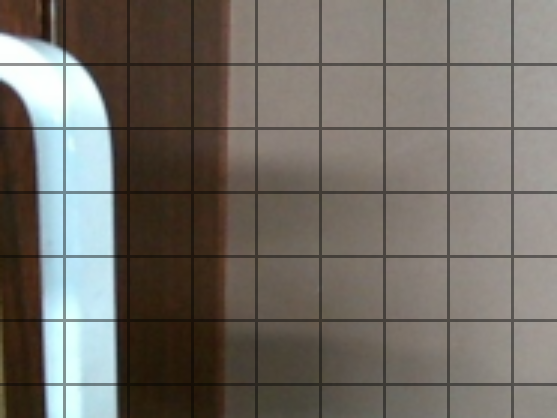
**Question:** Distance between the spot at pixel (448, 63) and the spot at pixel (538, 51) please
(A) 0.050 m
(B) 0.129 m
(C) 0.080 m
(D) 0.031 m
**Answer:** (D) 0.031 m

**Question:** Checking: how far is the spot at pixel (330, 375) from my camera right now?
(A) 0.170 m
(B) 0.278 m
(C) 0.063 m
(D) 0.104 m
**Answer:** (B) 0.278 m

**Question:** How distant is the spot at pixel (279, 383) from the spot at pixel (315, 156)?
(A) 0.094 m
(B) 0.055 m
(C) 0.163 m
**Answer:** (A) 0.094 m

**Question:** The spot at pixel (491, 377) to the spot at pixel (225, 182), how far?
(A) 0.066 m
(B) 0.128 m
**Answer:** (B) 0.128 m

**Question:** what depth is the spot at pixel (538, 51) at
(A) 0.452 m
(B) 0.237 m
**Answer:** (B) 0.237 m

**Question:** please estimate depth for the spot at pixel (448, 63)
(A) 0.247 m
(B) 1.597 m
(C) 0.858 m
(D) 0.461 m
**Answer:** (A) 0.247 m

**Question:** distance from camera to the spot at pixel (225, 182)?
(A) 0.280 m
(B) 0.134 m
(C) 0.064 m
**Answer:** (A) 0.280 m

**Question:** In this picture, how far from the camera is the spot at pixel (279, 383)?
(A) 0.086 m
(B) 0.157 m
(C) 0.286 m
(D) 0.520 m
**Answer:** (C) 0.286 m

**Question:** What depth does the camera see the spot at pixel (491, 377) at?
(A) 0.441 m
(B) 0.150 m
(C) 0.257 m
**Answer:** (C) 0.257 m

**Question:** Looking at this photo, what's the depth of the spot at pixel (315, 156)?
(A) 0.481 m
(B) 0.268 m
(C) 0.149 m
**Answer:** (B) 0.268 m

